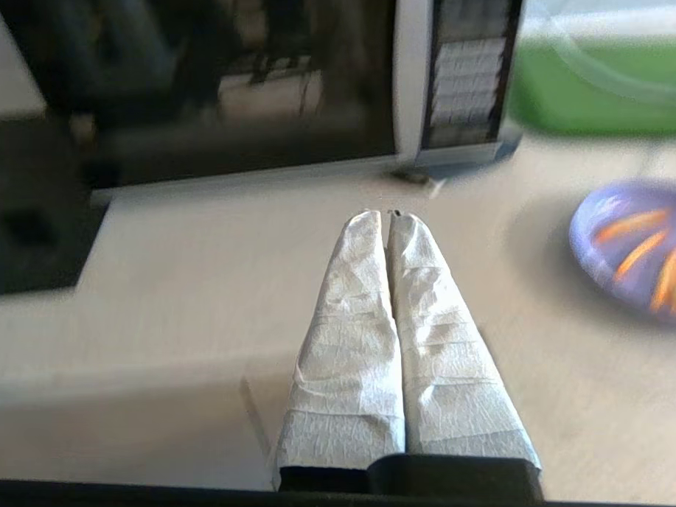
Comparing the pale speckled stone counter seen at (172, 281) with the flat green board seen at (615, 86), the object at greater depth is the flat green board.
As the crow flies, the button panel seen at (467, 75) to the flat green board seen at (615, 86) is 34.2 centimeters.
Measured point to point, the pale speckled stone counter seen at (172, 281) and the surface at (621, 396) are 42.6 centimeters apart.
